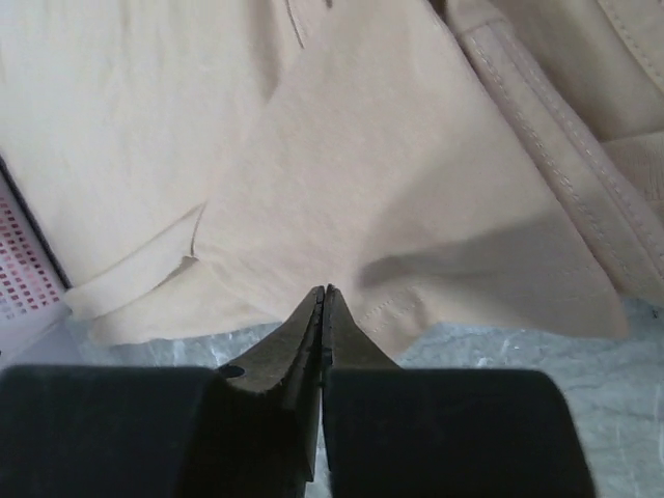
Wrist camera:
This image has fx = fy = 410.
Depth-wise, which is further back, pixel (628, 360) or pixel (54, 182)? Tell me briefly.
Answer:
Pixel (54, 182) lies farther out.
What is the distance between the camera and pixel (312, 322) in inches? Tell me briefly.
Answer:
Depth: 4.2 inches.
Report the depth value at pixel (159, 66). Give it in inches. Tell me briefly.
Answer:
It's 9.2 inches away.
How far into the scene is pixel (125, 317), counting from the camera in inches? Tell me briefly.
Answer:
The camera is 17.6 inches from pixel (125, 317).
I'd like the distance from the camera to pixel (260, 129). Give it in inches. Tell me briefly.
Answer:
Roughly 7.0 inches from the viewpoint.
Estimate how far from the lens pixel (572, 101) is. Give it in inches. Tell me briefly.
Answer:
Its depth is about 4.5 inches.
